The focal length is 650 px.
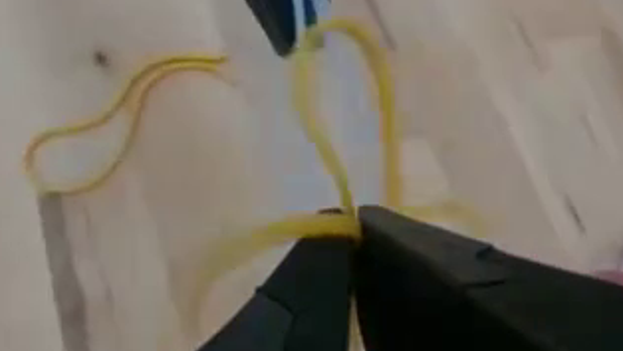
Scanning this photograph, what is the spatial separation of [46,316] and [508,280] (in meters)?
0.225

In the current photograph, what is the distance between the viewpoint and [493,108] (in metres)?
0.321

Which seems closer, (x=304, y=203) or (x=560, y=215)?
(x=304, y=203)

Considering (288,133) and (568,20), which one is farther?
(568,20)

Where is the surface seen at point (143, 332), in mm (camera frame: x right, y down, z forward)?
(-67, 62, 257)

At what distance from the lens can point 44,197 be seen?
265 millimetres

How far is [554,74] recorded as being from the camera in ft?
1.097

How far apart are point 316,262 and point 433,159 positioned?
229 millimetres

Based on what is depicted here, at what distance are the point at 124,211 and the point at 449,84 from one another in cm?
16.8

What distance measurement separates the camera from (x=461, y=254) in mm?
79

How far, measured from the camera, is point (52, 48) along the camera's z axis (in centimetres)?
28.7

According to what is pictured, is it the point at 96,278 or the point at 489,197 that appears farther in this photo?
the point at 489,197

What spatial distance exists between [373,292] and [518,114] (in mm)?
267

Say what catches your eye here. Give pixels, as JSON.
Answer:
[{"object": "yellow rubber band", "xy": [348, 139]}]

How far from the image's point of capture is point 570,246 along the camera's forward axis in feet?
1.000

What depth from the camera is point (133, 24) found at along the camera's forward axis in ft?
0.980

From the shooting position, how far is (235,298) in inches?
10.55

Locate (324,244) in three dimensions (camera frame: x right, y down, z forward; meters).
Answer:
(0.002, 0.009, 0.091)
